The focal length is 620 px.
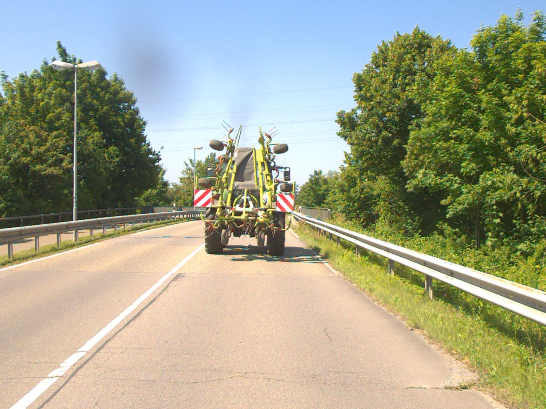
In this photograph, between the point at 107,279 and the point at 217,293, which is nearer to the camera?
the point at 217,293

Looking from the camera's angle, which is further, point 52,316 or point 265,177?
point 265,177

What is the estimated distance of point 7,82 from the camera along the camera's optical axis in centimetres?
4131

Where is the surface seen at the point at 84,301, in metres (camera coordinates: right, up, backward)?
(-2.85, -1.40, -9.27)

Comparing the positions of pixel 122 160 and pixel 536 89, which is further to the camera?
pixel 122 160

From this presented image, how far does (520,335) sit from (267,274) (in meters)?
6.61

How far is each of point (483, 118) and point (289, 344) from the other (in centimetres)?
1312

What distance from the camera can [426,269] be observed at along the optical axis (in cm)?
972

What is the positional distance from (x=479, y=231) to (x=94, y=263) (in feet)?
46.2

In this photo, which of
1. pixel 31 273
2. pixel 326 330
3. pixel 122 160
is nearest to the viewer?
pixel 326 330

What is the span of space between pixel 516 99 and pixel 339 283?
8868 mm

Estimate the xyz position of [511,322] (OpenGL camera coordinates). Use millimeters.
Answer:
(2843, -1346, -7422)

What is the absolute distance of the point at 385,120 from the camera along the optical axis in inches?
1003

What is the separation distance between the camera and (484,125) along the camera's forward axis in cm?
1757

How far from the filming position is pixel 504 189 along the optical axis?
54.1ft

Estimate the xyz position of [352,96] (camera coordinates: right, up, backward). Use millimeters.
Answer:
(3692, 4774, -28693)

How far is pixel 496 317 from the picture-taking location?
7985mm

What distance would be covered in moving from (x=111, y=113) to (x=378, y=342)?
146ft

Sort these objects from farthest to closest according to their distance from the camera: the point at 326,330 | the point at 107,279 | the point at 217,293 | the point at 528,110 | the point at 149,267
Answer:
the point at 528,110, the point at 149,267, the point at 107,279, the point at 217,293, the point at 326,330

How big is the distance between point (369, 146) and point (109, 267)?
51.5 ft

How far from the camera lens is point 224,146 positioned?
15789 mm

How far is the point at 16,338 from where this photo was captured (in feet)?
22.2

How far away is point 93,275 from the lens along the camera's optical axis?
1230 cm
